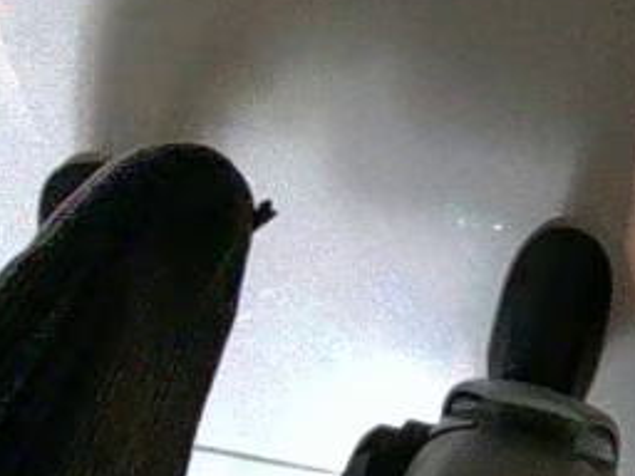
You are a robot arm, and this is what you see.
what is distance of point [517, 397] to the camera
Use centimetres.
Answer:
32.6 centimetres
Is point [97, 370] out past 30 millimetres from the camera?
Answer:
Yes
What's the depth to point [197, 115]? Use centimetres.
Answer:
67.4 centimetres
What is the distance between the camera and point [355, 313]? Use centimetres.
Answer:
66.5 centimetres
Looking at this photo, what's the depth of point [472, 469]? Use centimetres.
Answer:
27.8 centimetres
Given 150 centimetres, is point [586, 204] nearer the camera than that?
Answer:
Yes
